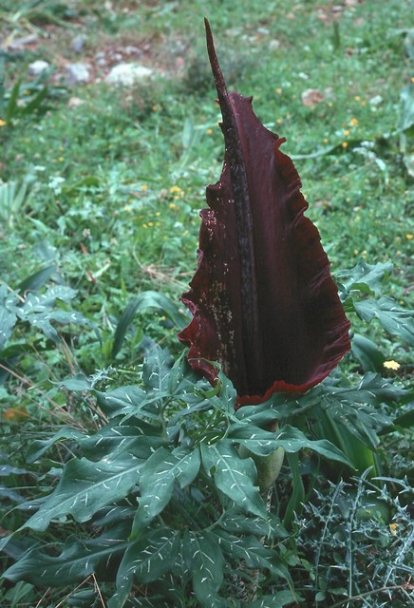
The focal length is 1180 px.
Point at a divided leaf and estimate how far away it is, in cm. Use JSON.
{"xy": [87, 488], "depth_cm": 117.7}
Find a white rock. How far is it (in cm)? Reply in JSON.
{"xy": [127, 74], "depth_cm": 330.3}
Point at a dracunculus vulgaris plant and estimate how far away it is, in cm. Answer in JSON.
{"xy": [262, 271], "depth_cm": 127.5}
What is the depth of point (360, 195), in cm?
233.7
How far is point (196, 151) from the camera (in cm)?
266.5
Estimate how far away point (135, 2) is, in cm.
408.2
